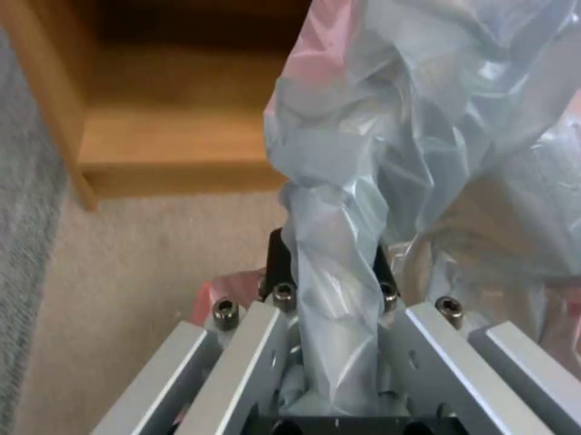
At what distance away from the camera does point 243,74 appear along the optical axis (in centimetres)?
48.3

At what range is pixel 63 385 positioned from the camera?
304 mm

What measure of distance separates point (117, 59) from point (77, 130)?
0.130 metres

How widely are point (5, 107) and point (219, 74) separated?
319 millimetres

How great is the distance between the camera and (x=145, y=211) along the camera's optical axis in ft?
1.334

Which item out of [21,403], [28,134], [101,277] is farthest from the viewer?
[28,134]

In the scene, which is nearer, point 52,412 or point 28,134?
point 52,412

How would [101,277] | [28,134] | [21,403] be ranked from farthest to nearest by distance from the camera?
1. [28,134]
2. [101,277]
3. [21,403]

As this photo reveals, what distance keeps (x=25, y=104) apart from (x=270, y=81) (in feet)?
1.240

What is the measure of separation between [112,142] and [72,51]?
87 millimetres

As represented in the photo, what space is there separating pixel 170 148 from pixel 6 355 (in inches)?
9.34

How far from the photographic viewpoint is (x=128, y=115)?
0.390 m

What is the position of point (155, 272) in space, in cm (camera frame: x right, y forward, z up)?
(-17.4, 37.4, -5.3)

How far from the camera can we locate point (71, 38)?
34.4 cm

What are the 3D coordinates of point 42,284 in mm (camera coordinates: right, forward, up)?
(-293, 342, -60)

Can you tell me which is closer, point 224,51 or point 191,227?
point 191,227

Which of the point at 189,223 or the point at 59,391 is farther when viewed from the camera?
the point at 189,223

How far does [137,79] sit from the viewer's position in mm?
423

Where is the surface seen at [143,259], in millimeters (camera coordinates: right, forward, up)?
(-192, 379, -41)

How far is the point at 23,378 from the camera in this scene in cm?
30.0

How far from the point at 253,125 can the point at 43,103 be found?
24.0 cm

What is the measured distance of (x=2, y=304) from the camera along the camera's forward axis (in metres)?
0.325

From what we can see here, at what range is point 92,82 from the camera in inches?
15.73
